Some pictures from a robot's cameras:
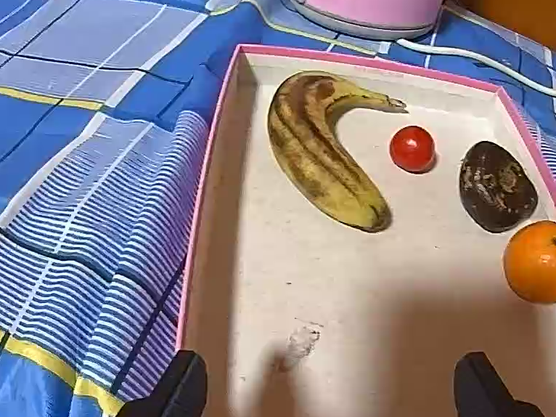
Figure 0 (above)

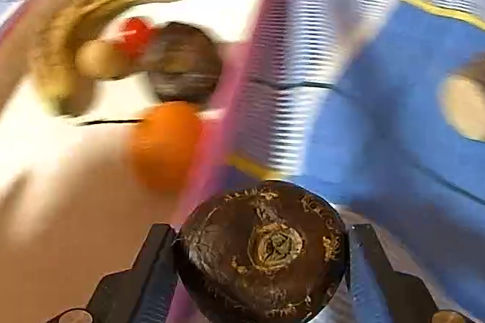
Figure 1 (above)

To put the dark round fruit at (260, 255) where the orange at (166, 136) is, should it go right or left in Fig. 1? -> Left
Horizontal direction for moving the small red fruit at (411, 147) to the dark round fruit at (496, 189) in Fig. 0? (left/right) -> Right
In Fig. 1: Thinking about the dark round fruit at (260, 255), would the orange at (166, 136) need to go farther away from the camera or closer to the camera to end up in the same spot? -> Closer
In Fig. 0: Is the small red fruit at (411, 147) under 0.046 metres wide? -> Yes
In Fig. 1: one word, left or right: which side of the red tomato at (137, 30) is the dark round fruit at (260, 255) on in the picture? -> Right
